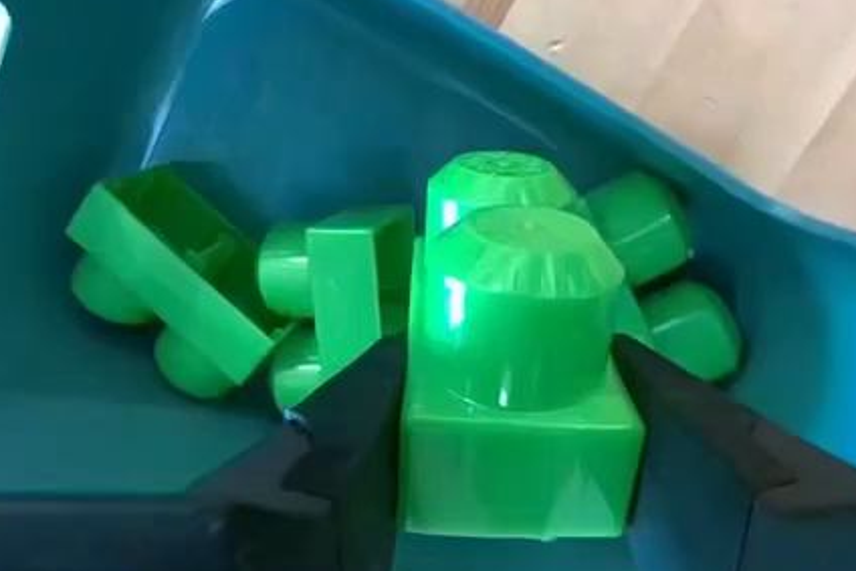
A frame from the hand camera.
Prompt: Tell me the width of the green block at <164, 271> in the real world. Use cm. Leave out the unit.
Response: 4.0

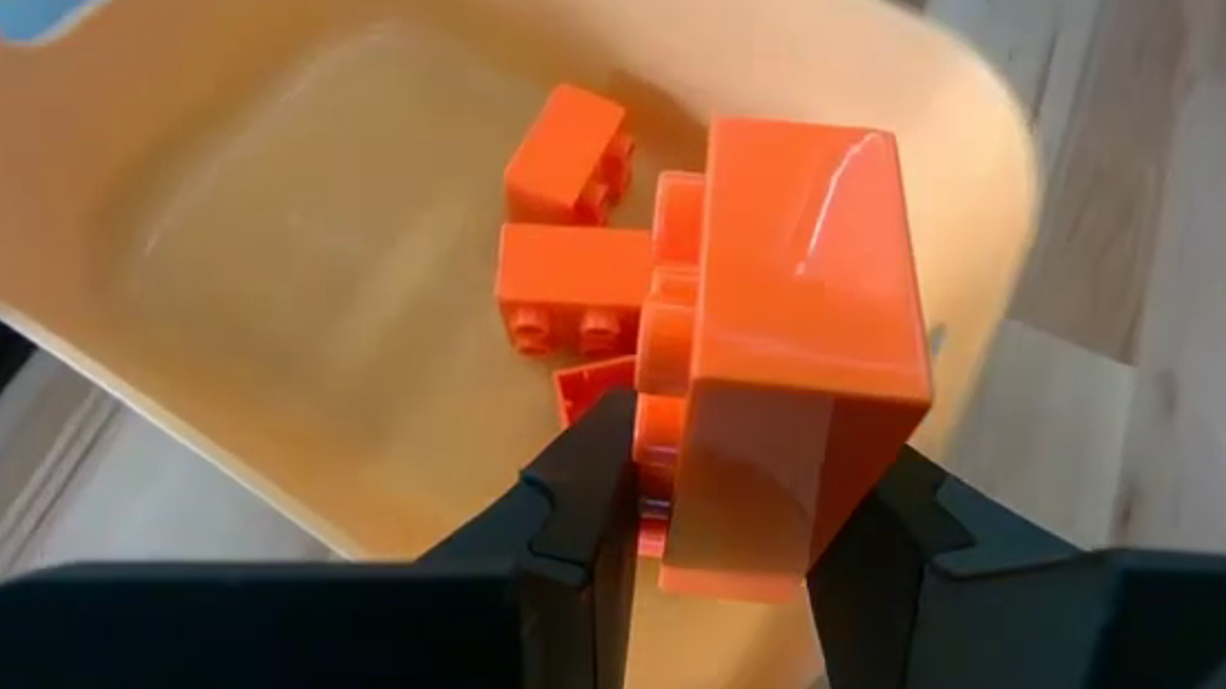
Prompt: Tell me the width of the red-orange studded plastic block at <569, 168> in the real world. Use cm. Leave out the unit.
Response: 3.0

